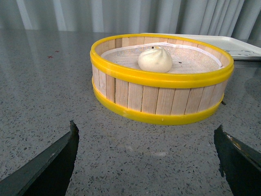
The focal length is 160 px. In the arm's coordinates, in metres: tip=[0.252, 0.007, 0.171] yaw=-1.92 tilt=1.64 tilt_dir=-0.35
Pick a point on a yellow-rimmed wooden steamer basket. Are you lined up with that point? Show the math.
Yellow-rimmed wooden steamer basket: at (163, 94)
Spot straight below the gripper: (139, 195)
Gap right in the image ≈ 0.028 m
Gap up in the image ≈ 0.081 m
Image right, in the arm's axes = (cos(yaw), sin(yaw)) = (cos(-1.92), sin(-1.92)) = (-0.342, -0.940)
Image up, in the arm's axes = (-sin(yaw), cos(yaw)) = (0.940, -0.342)
Move = gap right * image right + gap up * image up = 0.028 * (-0.342, -0.940) + 0.081 * (0.940, -0.342) = (0.067, -0.054) m
Target = tip + move = (0.252, 0.007) + (0.067, -0.054) = (0.319, -0.047) m
Length of the move = sqrt(0.067^2 + (-0.054)^2) = 0.086 m
Lined up (within 0.02 m)? 0.086 >= 0.02, so no
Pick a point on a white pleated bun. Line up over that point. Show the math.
White pleated bun: at (154, 59)
Spot straight below the gripper: (139, 195)
Gap right in the image ≈ 0.030 m
Gap up in the image ≈ 0.176 m
Image right, in the arm's axes = (cos(yaw), sin(yaw)) = (cos(-1.92), sin(-1.92)) = (-0.342, -0.940)
Image up, in the arm's axes = (-sin(yaw), cos(yaw)) = (0.940, -0.342)
Move = gap right * image right + gap up * image up = 0.030 * (-0.342, -0.940) + 0.176 * (0.940, -0.342) = (0.155, -0.088) m
Target = tip + move = (0.252, 0.007) + (0.155, -0.088) = (0.407, -0.081) m
Length of the move = sqrt(0.155^2 + (-0.088)^2) = 0.178 m
Lined up before the move (within 0.02 m)? 0.178 >= 0.02, so no
